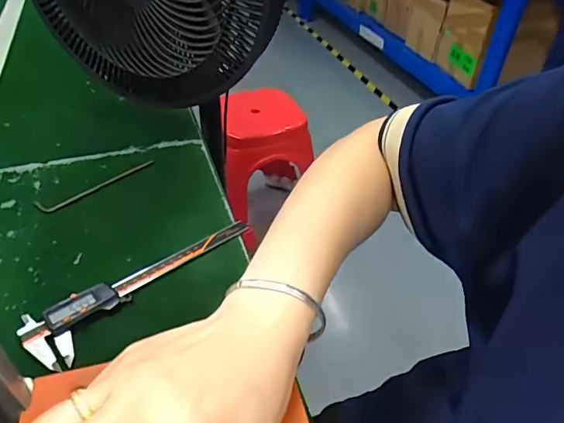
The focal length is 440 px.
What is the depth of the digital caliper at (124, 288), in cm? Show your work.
Edge pixels: (16, 331), (246, 230)
Physical size ≈ 24.4 cm
Apparent size = √((246 - 16)² + (331 - 230)²) = 251 px
Depth = focal length × physical size / apparent size = 440 × 24.4 / 251 = 42.8 cm
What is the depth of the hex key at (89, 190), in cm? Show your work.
Edge pixels: (34, 206), (152, 164)
Physical size ≈ 15.3 cm
Apparent size = √((152 - 34)² + (206 - 164)²) = 125 px
Depth = focal length × physical size / apparent size = 440 × 15.3 / 125 = 53.9 cm
